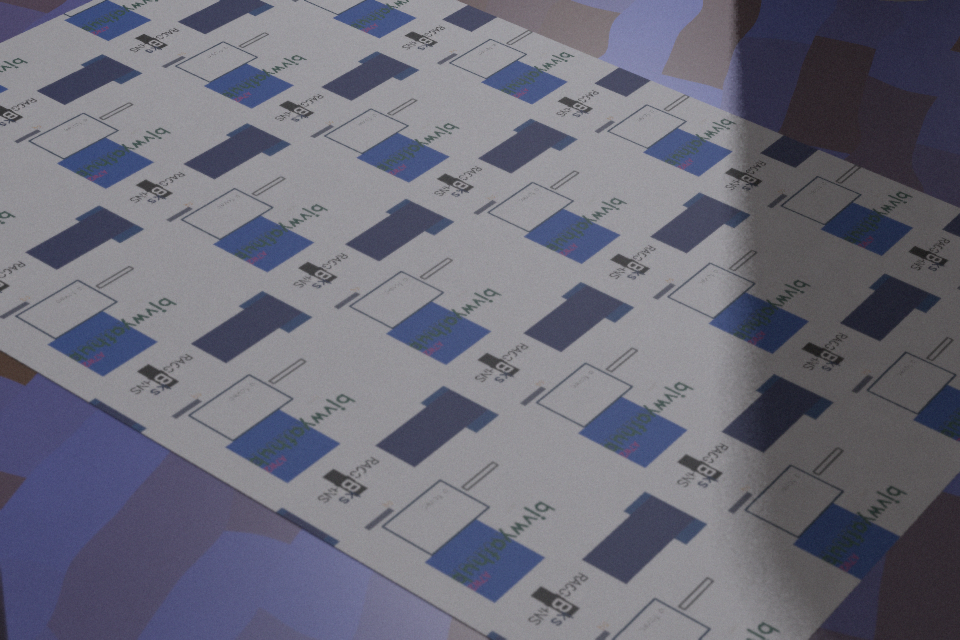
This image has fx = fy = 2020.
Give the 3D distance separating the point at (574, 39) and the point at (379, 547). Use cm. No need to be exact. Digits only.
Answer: 23
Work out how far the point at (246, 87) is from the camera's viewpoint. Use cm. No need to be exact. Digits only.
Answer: 57
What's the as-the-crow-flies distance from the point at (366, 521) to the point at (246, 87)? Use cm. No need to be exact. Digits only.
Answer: 18
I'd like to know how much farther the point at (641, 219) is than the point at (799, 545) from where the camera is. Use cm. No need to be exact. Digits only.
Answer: 10
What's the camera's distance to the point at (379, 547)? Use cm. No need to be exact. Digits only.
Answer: 42
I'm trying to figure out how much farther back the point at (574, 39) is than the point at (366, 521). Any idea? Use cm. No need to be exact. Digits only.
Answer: 18
